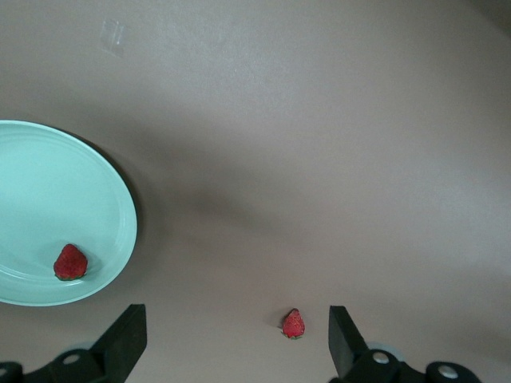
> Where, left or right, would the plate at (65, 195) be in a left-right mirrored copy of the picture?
right
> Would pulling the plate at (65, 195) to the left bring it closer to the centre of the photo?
no
